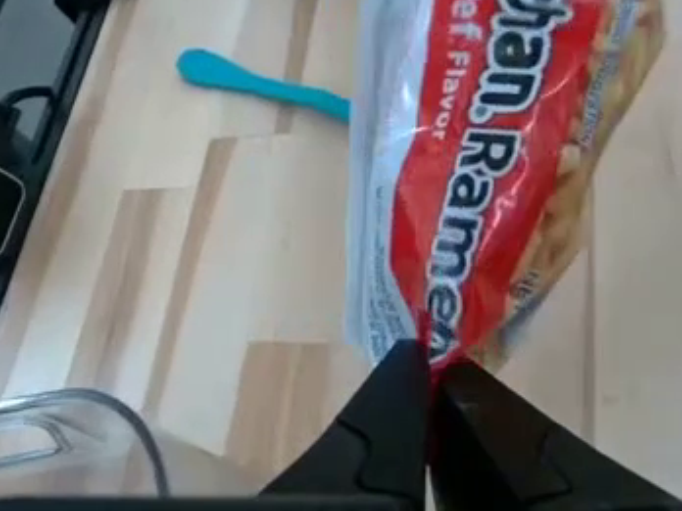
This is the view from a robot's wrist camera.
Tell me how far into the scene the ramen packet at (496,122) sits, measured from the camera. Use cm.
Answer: 9.8 centimetres
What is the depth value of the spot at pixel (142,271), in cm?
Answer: 29.9 centimetres
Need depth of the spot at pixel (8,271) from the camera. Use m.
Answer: 0.329 metres
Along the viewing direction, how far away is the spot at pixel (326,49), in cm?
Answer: 31.5 centimetres
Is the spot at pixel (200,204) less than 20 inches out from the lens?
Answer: yes
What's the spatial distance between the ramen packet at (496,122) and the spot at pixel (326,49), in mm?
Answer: 234 millimetres
